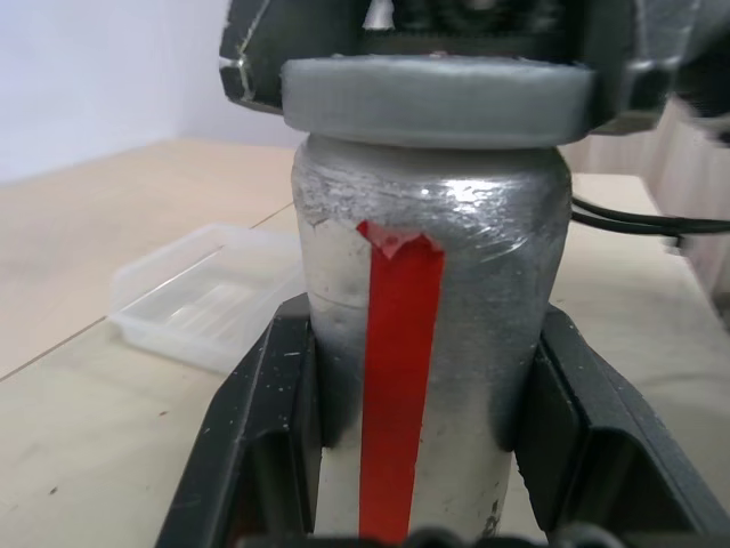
In this image, is the box near (200, 304) over 50 centimeters away from the camera?
No.
How far are the box near (200, 304) and the jar near (429, 331) from each other (centimeters)? Just the number.
28.0
Of the spot at pixel (655, 88) and the spot at pixel (317, 405), is the latter farther from the camera?
Yes.
Is the gap between the camera and the jar near (429, 331) smaller than 3 centimeters?
No.
